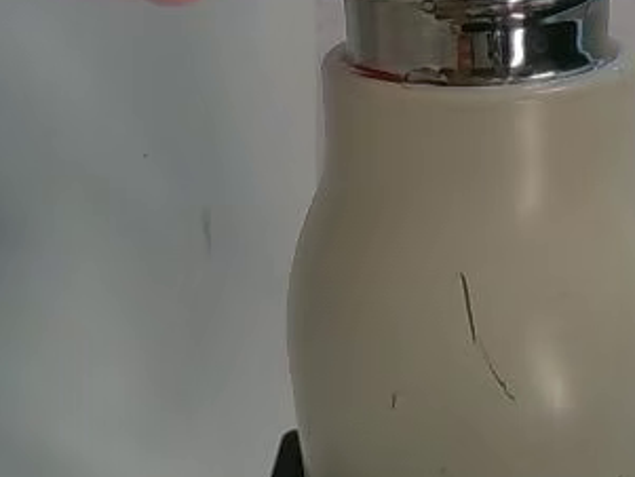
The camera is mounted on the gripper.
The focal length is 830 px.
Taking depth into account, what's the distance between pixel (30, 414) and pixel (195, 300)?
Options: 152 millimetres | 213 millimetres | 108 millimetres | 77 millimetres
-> 108 millimetres
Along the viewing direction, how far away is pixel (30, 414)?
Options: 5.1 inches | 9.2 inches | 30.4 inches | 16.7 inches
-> 9.2 inches
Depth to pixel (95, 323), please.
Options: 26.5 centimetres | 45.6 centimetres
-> 26.5 centimetres
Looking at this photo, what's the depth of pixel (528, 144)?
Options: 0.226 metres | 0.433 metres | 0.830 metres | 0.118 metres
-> 0.118 metres
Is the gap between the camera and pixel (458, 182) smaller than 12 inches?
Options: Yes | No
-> Yes
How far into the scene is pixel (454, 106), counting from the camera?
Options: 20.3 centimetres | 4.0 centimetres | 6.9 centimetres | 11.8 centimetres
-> 11.8 centimetres
